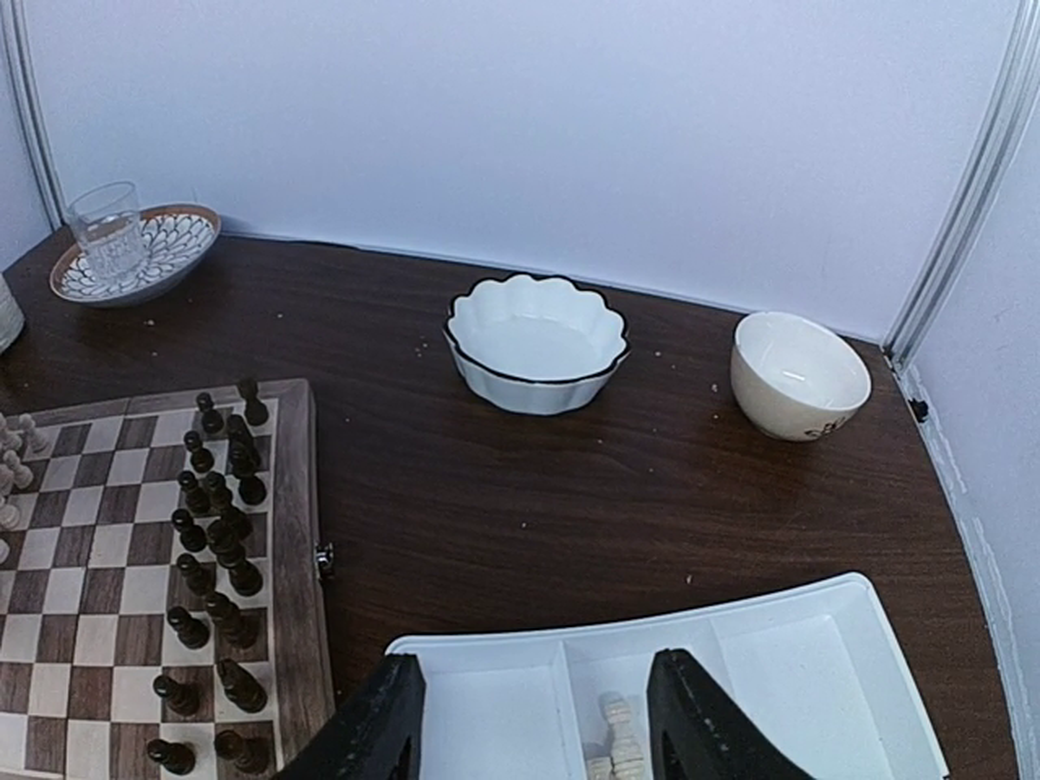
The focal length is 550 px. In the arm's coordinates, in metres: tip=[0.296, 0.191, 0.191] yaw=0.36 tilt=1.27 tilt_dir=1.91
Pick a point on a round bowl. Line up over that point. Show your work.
Round bowl: pixel (800, 381)
Spot straight below the gripper: below the picture
Error right in the picture ~ 0.238 m
Error up in the picture ~ 0.293 m
Picture right, in the arm's axes = (cos(yaw), sin(yaw)) = (cos(0.36), sin(0.36)) = (0.936, 0.352)
Picture up, in the arm's axes = (-sin(yaw), cos(yaw)) = (-0.352, 0.936)
Move = error right * picture right + error up * picture up = 0.238 * (0.936, 0.352) + 0.293 * (-0.352, 0.936) = (0.120, 0.358) m
Target = tip + move = (0.296, 0.191) + (0.120, 0.358) = (0.416, 0.549) m
Length of the move = sqrt(0.120**2 + 0.358**2) = 0.378 m
Lined up before the move (within 0.02 m)? 0.378 >= 0.02, so no
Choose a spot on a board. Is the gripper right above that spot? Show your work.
Board: pixel (91, 584)
Spot straight below the gripper: below the picture
Error right in the picture ~ -0.241 m
Error up in the picture ~ 0.067 m
Picture right, in the arm's axes = (cos(yaw), sin(yaw)) = (cos(0.36), sin(0.36)) = (0.936, 0.352)
Picture up, in the arm's axes = (-sin(yaw), cos(yaw)) = (-0.352, 0.936)
Move = error right * picture right + error up * picture up = -0.241 * (0.936, 0.352) + 0.067 * (-0.352, 0.936) = (-0.249, -0.022) m
Target = tip + move = (0.296, 0.191) + (-0.249, -0.022) = (0.047, 0.169) m
Length of the move = sqrt((-0.249)**2 + (-0.022)**2) = 0.250 m
Lined up (within 0.02 m)? 0.250 >= 0.02, so no
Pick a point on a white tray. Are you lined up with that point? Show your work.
White tray: pixel (806, 657)
Spot straight below the gripper: below the picture
Error right in the picture ~ 0.173 m
Error up in the picture ~ 0.064 m
Picture right, in the arm's axes = (cos(yaw), sin(yaw)) = (cos(0.36), sin(0.36)) = (0.936, 0.352)
Picture up, in the arm's axes = (-sin(yaw), cos(yaw)) = (-0.352, 0.936)
Move = error right * picture right + error up * picture up = 0.173 * (0.936, 0.352) + 0.064 * (-0.352, 0.936) = (0.139, 0.121) m
Target = tip + move = (0.296, 0.191) + (0.139, 0.121) = (0.435, 0.312) m
Length of the move = sqrt(0.139**2 + 0.121**2) = 0.184 m
Lined up (within 0.02 m)? 0.184 >= 0.02, so no
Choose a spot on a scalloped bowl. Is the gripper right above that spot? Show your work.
Scalloped bowl: pixel (537, 345)
Spot straight below the gripper: below the picture
Error right in the picture ~ 0.016 m
Error up in the picture ~ 0.329 m
Picture right, in the arm's axes = (cos(yaw), sin(yaw)) = (cos(0.36), sin(0.36)) = (0.936, 0.352)
Picture up, in the arm's axes = (-sin(yaw), cos(yaw)) = (-0.352, 0.936)
Move = error right * picture right + error up * picture up = 0.016 * (0.936, 0.352) + 0.329 * (-0.352, 0.936) = (-0.101, 0.314) m
Target = tip + move = (0.296, 0.191) + (-0.101, 0.314) = (0.195, 0.505) m
Length of the move = sqrt((-0.101)**2 + 0.314**2) = 0.330 m
Lined up (within 0.02 m)? 0.330 >= 0.02, so no
